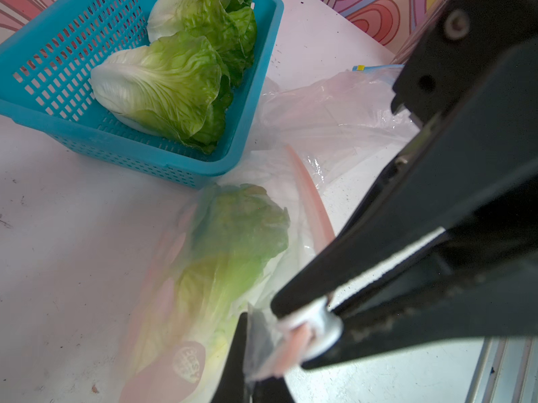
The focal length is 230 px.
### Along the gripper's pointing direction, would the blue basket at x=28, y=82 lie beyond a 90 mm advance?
yes

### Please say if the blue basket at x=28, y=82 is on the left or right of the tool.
left

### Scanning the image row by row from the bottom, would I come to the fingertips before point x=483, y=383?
no

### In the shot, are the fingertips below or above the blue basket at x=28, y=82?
below

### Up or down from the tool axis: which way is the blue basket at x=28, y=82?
up

